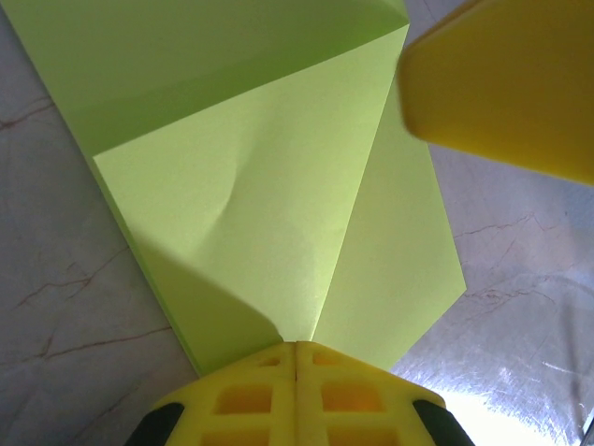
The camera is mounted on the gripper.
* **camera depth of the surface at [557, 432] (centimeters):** 21.1
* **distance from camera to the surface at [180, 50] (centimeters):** 7.3
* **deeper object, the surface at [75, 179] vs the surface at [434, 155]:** surface at [434, 155]
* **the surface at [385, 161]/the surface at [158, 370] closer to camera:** surface at [158, 370]
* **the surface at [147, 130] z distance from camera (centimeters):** 6.9
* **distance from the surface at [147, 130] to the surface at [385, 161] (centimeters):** 6.9
